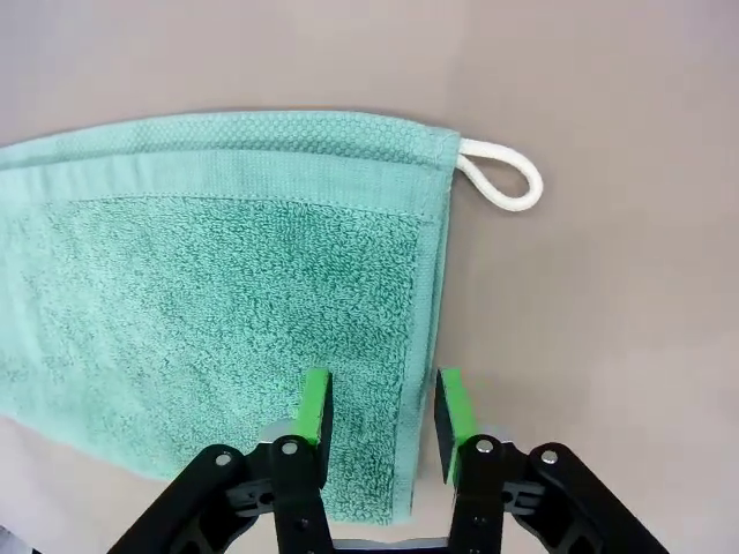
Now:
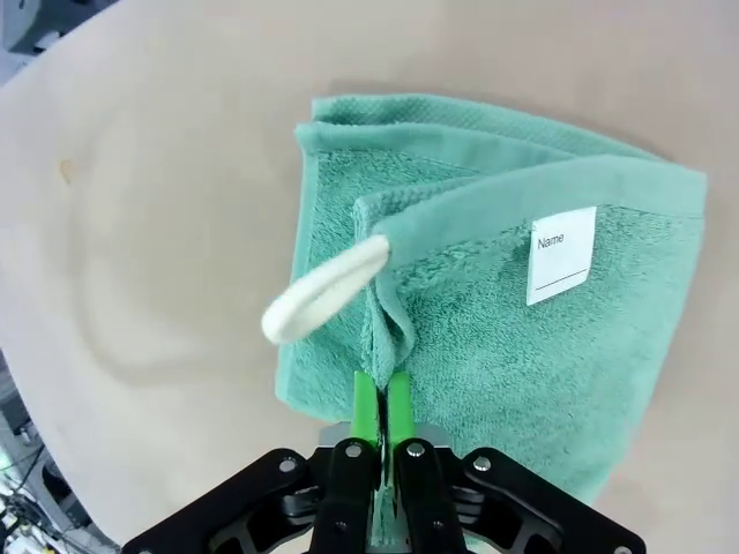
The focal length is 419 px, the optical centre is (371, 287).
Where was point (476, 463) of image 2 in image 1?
on the gripper
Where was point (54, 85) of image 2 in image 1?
out of view
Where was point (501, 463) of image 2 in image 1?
on the gripper
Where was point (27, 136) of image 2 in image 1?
out of view
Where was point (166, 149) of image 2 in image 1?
out of view
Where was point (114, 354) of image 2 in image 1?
out of view
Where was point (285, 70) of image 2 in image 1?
out of view
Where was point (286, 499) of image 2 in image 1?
on the gripper
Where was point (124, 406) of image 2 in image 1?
out of view
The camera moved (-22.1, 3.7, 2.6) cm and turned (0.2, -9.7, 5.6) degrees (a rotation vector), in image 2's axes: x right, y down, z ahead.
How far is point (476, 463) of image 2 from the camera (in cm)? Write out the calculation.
Same point in image 1: it moves with the camera, so can't triangulate
Estimated depth ~ 9.6 cm
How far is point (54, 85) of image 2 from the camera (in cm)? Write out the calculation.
Same point in image 1: out of view, so can't triangulate
Estimated depth ~ 21.4 cm
